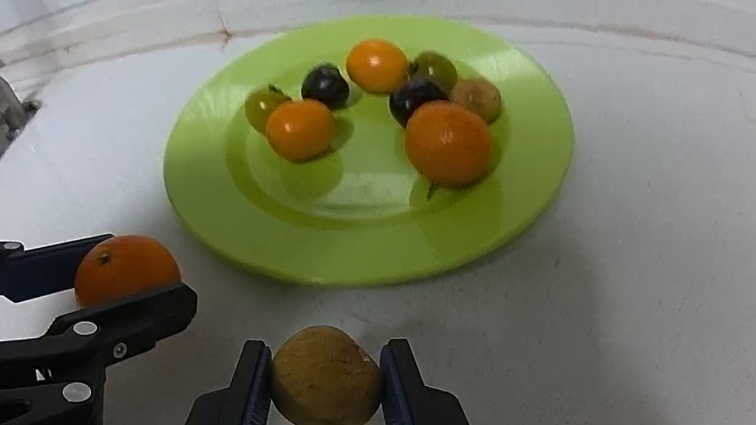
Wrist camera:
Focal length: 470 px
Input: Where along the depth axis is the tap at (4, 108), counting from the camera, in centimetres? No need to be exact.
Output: 36
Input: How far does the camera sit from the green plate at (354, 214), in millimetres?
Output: 214
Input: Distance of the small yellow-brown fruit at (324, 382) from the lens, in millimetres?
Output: 102
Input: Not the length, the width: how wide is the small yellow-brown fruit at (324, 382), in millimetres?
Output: 27
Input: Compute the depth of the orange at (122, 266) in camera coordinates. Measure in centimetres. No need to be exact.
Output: 14
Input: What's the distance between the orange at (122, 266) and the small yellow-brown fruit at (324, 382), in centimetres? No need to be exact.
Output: 8
